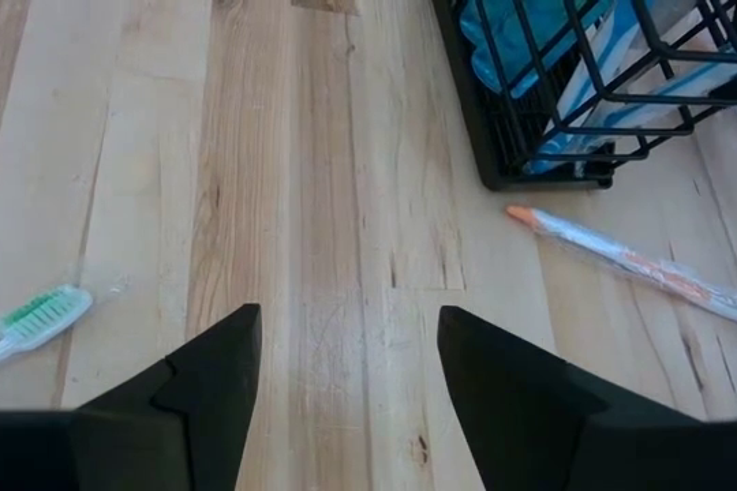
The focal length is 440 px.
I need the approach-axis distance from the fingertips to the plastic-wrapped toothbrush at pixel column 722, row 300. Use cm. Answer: Looking down the gripper's axis, the fingertips are behind the plastic-wrapped toothbrush at pixel column 722, row 300 by 12.1cm.
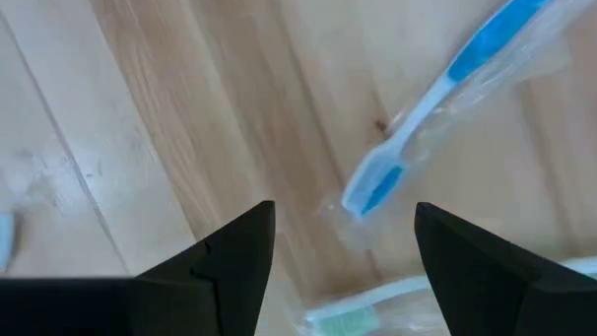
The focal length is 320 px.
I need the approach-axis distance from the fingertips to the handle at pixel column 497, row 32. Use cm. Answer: Looking down the gripper's axis, the fingertips are behind the handle at pixel column 497, row 32 by 2.6cm.
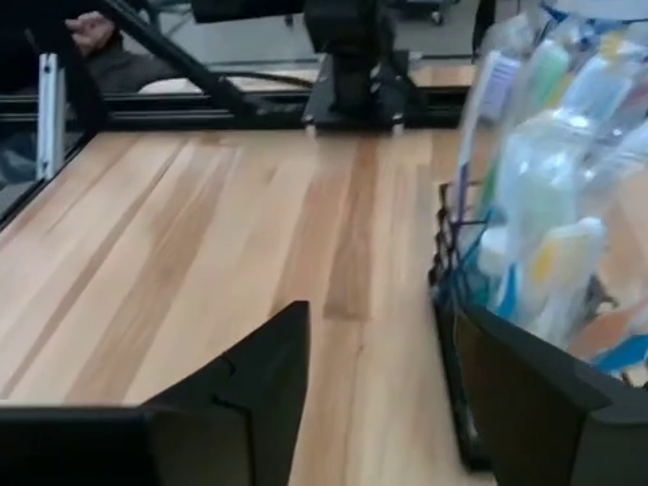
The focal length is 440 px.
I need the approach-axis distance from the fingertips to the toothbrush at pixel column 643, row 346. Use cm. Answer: Looking down the gripper's axis, the fingertips are behind the toothbrush at pixel column 643, row 346 by 6.2cm.
